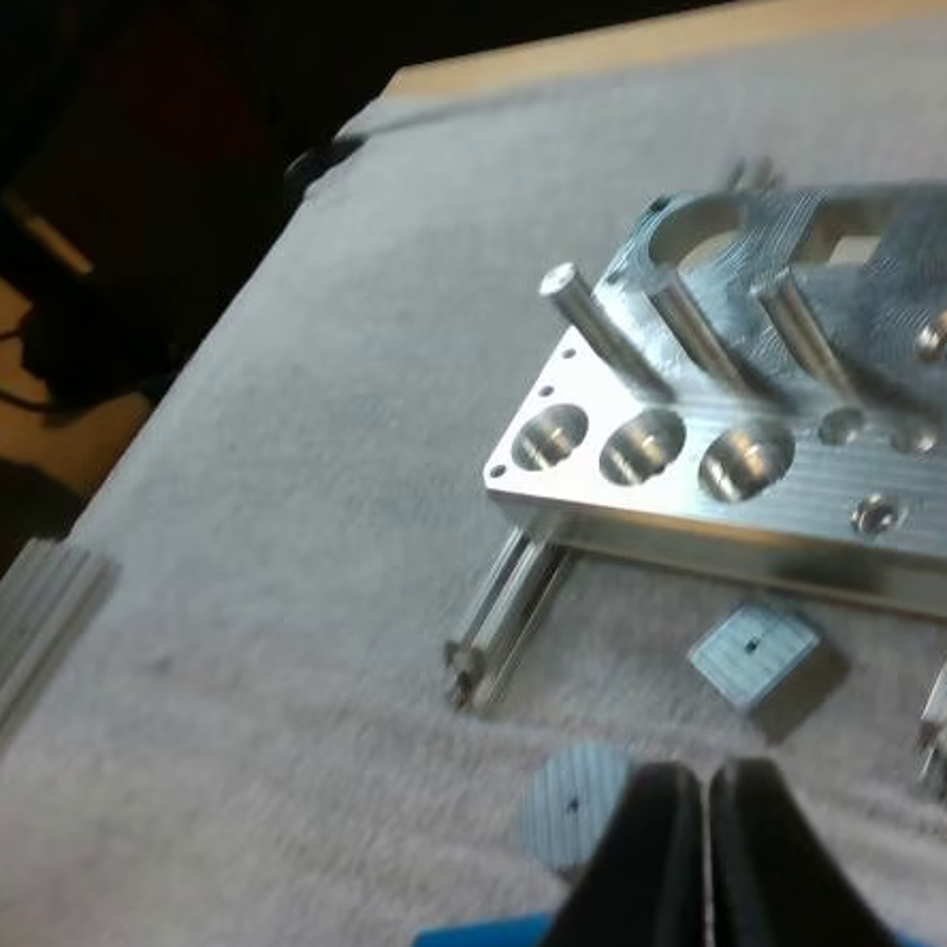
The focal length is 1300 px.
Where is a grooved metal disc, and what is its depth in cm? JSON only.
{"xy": [570, 803], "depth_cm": 48.1}
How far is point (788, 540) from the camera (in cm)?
47.3
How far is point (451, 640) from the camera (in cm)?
57.0
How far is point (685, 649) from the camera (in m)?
0.536
